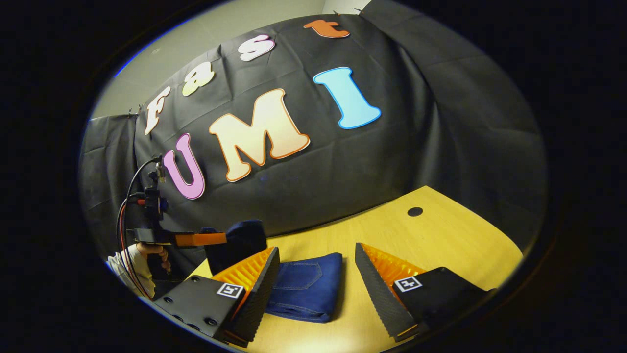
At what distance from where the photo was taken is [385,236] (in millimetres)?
397

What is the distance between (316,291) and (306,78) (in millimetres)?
759

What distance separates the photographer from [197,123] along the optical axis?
52.4cm

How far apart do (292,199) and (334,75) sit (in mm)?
580

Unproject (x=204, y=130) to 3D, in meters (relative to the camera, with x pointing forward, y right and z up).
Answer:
(0.531, -0.480, 0.247)

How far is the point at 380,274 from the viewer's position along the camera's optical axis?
0.08 metres

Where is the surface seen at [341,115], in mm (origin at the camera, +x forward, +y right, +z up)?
(512, 98, 263)

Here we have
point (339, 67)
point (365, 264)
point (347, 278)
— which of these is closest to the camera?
point (365, 264)

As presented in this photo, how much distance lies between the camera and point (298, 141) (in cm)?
53.7

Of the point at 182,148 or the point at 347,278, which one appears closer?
the point at 347,278

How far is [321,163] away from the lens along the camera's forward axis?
1.821 feet

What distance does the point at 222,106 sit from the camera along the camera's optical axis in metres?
0.52

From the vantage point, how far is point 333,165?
55.3cm

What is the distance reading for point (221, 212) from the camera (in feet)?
2.02

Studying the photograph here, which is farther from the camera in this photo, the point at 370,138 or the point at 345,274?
the point at 370,138

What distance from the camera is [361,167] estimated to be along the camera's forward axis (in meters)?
0.55

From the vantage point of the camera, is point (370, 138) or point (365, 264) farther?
point (370, 138)

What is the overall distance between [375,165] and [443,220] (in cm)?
32.8

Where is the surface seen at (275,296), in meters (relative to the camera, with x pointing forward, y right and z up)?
(0.258, -0.090, -0.307)

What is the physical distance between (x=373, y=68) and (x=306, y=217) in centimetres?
76.6

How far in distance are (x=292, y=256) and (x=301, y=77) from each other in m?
0.76

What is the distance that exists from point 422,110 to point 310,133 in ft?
1.63

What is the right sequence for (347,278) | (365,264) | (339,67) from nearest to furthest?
(365,264) → (347,278) → (339,67)
